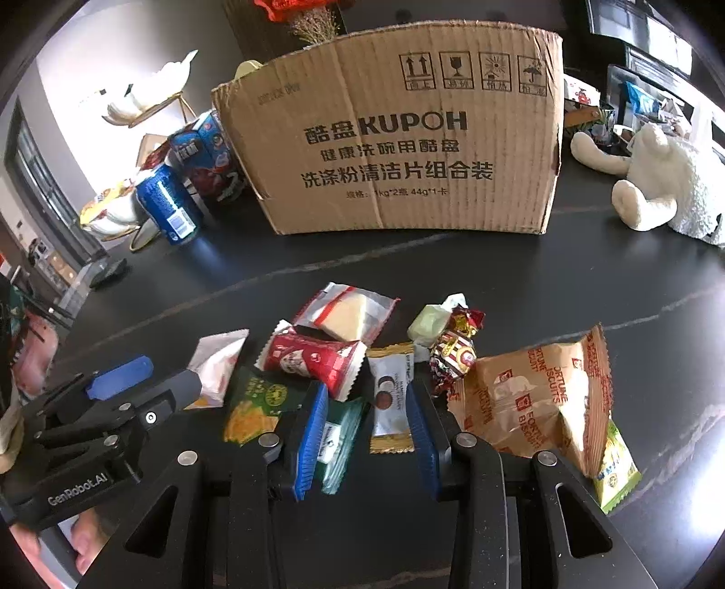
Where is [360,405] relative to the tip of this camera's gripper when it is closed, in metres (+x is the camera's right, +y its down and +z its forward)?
(-0.005, 0.012, 0.011)

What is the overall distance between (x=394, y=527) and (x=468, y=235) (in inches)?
7.76

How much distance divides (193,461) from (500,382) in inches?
4.70

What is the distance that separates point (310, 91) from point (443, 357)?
6.73 inches

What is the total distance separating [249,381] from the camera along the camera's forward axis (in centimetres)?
16.2

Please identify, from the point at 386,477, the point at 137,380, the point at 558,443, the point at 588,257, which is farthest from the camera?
the point at 588,257

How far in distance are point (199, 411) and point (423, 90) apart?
250 mm

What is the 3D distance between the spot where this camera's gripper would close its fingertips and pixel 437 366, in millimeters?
35

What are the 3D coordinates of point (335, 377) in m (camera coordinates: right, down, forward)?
(-0.016, 0.034, 0.142)

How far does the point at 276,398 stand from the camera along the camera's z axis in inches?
5.77

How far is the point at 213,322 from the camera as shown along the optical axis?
0.210m

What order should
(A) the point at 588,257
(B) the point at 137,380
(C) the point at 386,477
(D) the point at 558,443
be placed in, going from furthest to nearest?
(A) the point at 588,257 → (B) the point at 137,380 → (C) the point at 386,477 → (D) the point at 558,443

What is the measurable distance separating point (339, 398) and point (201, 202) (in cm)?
40.1

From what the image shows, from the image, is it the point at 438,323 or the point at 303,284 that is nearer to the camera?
the point at 438,323

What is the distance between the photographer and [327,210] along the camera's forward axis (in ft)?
0.687

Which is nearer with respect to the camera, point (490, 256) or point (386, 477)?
point (386, 477)

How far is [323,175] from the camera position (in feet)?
0.595

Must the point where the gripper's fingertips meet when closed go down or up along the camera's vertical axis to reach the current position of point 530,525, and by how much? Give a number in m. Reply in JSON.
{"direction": "down", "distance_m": 0.022}

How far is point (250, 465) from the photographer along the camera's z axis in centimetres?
6.1

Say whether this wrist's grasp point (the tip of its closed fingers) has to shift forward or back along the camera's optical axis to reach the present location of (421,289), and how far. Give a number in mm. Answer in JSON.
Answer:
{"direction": "forward", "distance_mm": 51}

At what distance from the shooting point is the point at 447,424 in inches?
3.43

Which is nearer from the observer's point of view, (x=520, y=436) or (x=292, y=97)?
(x=520, y=436)

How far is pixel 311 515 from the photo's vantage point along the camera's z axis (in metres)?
0.114

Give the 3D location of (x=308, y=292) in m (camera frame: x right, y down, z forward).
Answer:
(-0.043, -0.014, 0.202)

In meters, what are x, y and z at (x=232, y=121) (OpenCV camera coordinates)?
(-0.097, -0.137, 0.149)

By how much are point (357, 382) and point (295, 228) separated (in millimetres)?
149

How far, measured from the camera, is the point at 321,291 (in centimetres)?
19.8
